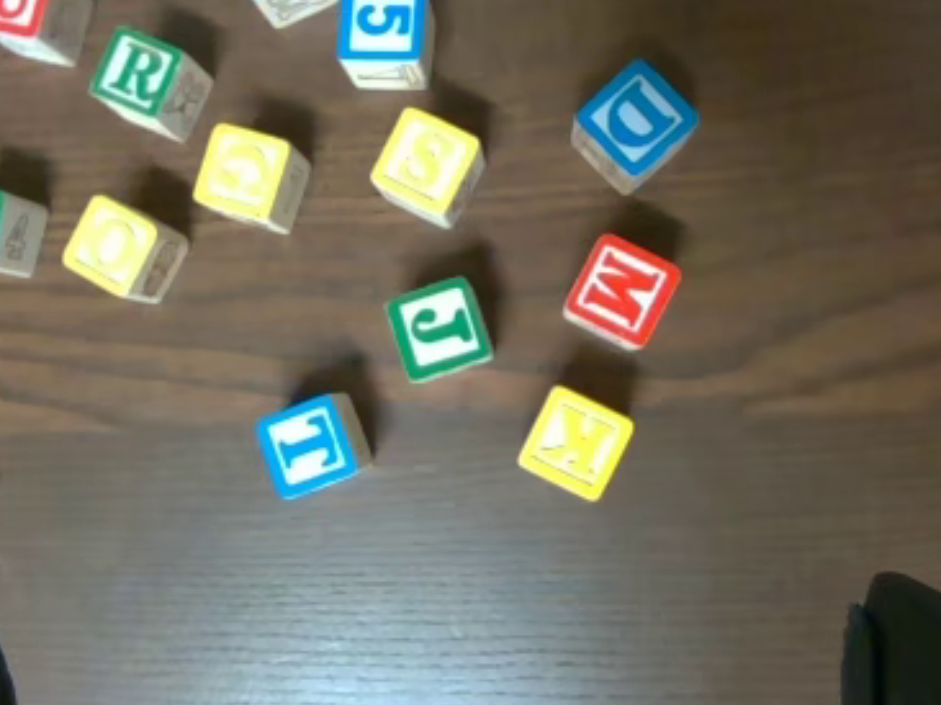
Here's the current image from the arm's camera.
> Suppose the blue-lettered cube @ column 314, row 443 stays put and the yellow block @ column 582, row 433 gets nudged toward it. Seen from the camera, does the yellow block @ column 582, row 433 slide left or right?
[a] right [b] left
b
> If one sentence says the blue-lettered cube @ column 314, row 443 is not left of centre and another says the blue-lettered cube @ column 314, row 443 is not right of centre, which sentence is wrong, the first or the second?
[a] the second [b] the first
b
> If a robot misplaced the yellow block @ column 582, row 433 onto the green-R wooden cube @ column 152, row 86's location, which direction in the image fixes it, right or left?
[a] left [b] right
b
> Relative to the green-R wooden cube @ column 152, row 86, is a leftward gripper move in the camera view a move away from or toward it?
[a] toward [b] away from
a
